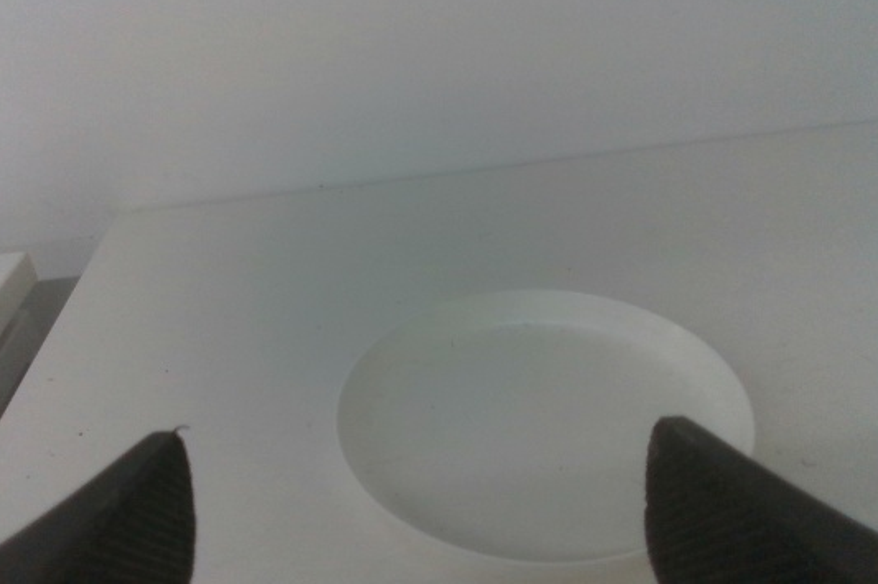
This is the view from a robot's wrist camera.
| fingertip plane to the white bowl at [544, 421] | 19.9 centimetres |
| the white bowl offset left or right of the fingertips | 6.5 centimetres right |
